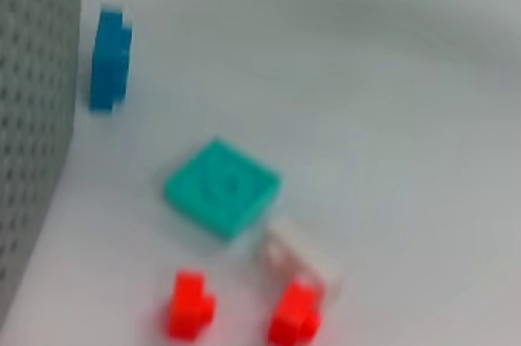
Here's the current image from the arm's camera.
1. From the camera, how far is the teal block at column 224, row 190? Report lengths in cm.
33.9 cm
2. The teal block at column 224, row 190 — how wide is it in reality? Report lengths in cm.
3.3 cm
